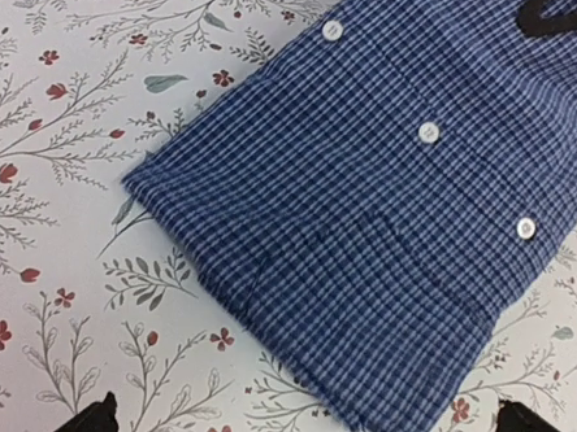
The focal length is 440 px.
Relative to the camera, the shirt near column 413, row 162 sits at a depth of 24.2 centimetres.
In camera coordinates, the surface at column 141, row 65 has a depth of 31.3 centimetres.
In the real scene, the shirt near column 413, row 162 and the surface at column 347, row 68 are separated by 6.8 centimetres, point to point.
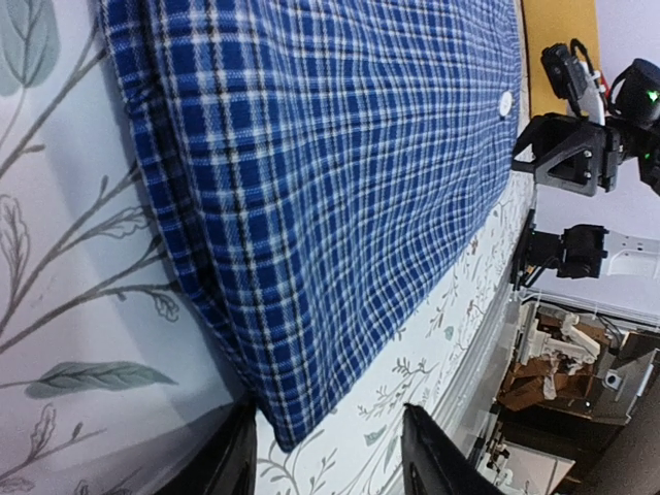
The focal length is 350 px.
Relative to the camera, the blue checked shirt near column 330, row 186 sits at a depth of 8.1 centimetres.
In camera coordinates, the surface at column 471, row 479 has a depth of 5.5 centimetres.
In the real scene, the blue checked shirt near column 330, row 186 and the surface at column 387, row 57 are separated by 4.2 centimetres, point to point.
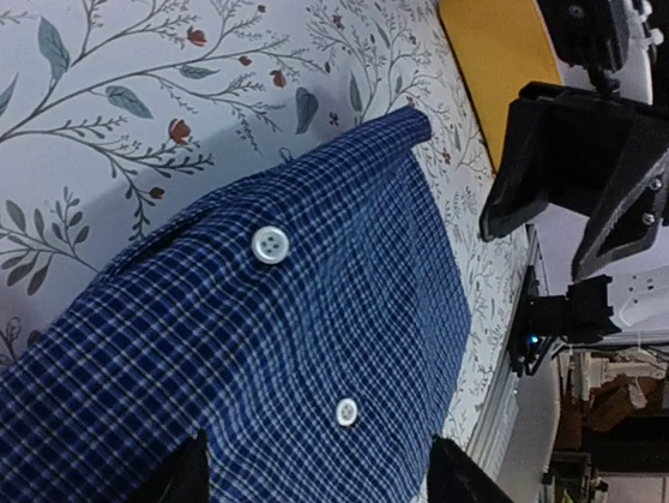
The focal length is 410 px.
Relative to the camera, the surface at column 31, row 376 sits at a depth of 8.2 centimetres.
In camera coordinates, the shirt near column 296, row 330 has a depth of 14.6 centimetres.
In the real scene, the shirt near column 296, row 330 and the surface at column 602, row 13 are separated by 17.5 centimetres, point to point.
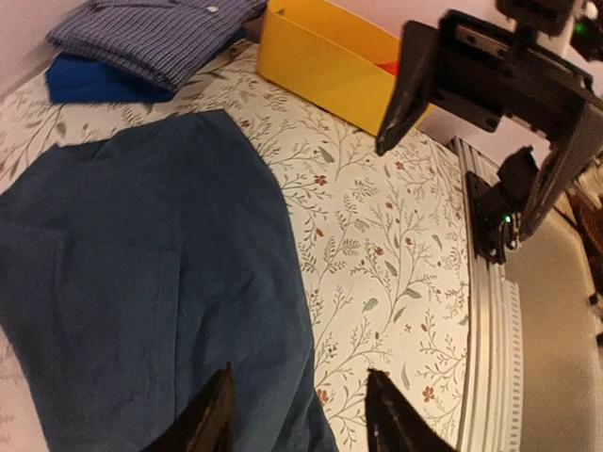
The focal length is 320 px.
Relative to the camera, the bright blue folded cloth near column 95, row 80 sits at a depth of 31.8 centimetres.
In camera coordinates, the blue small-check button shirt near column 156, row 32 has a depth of 32.9 centimetres.
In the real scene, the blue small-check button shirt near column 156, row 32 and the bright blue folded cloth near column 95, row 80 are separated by 9.7 centimetres, point to point.
